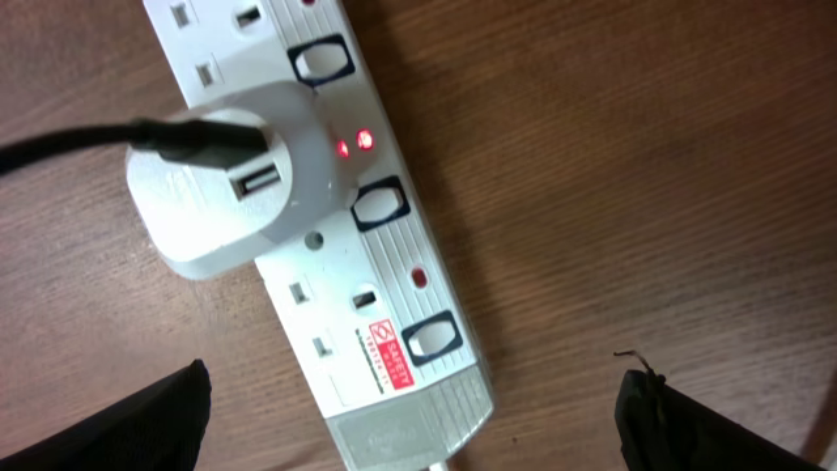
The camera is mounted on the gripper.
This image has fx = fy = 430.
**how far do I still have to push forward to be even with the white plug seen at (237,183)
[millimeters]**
Around 46mm forward.

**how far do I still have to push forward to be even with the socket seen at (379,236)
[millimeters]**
Around 70mm forward.

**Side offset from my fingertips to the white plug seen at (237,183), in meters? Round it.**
I'd say 0.05m left.

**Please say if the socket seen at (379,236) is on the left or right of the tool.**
Confirmed: left.

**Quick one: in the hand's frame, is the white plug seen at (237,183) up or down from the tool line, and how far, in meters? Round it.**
You'd move 0.03m up.

